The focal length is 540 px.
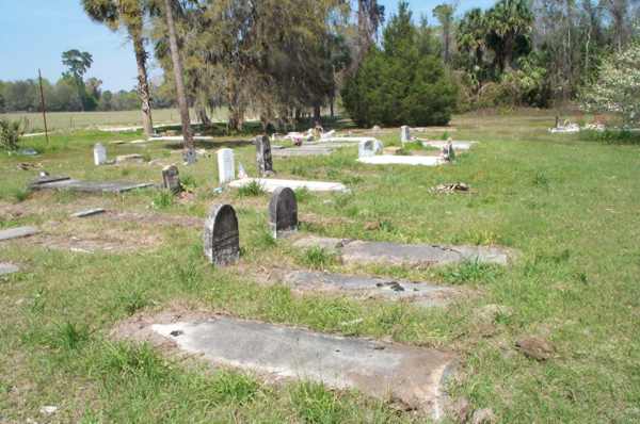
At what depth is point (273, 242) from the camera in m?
6.25

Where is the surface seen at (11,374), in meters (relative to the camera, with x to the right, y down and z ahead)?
(-1.96, 1.03, 3.44)

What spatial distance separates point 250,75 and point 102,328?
70.1 feet

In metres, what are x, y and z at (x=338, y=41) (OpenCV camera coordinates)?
(1.09, -10.02, 31.67)

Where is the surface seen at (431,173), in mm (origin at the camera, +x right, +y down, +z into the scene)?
(2380, -831, 11555)

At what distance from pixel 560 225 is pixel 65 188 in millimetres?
8920

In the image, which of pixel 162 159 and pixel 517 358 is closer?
pixel 517 358

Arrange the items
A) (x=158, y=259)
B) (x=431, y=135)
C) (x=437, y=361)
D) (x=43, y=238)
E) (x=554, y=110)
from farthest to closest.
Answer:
(x=554, y=110) > (x=431, y=135) > (x=43, y=238) > (x=158, y=259) > (x=437, y=361)

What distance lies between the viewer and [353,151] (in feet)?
51.8

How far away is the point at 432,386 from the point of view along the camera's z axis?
304 cm

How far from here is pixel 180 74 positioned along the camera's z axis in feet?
55.6

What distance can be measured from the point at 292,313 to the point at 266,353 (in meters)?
0.75

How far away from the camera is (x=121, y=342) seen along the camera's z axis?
365cm

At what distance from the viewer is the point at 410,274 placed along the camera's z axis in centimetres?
529

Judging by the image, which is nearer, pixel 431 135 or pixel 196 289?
pixel 196 289

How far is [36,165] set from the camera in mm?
15930

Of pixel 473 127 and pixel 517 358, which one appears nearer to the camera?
pixel 517 358

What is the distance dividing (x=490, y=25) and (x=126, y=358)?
1607 inches

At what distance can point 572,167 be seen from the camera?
11.7m

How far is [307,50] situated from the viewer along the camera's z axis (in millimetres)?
26250

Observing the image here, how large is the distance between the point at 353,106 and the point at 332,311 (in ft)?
90.2

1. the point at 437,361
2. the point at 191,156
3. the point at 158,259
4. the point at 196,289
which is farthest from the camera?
the point at 191,156

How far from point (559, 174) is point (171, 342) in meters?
9.39
